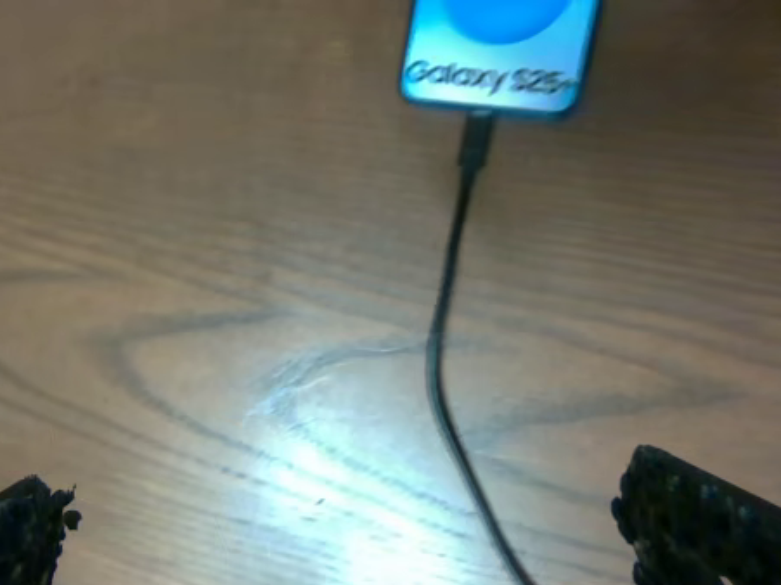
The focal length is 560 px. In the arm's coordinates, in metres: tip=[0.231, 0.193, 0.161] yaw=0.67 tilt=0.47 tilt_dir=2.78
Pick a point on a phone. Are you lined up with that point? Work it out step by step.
Phone: pixel (496, 51)
Where the gripper would land: (416, 374)
Offset right in the picture ≈ 0.033 m
Offset up in the picture ≈ 0.138 m
Picture right, in the arm's axes = (cos(yaw), sin(yaw)) = (cos(0.67), sin(0.67)) = (0.784, 0.621)
Picture up, in the arm's axes = (-sin(yaw), cos(yaw)) = (-0.621, 0.784)
Move = offset right * picture right + offset up * picture up = 0.033 * (0.784, 0.621) + 0.138 * (-0.621, 0.784) = (-0.060, 0.129) m
Goal = tip + move = (0.231, 0.193) + (-0.060, 0.129) = (0.171, 0.322) m
Length of the move = sqrt((-0.060)^2 + 0.129^2) = 0.142 m
Lined up (within 0.02 m)? 0.142 >= 0.02, so no
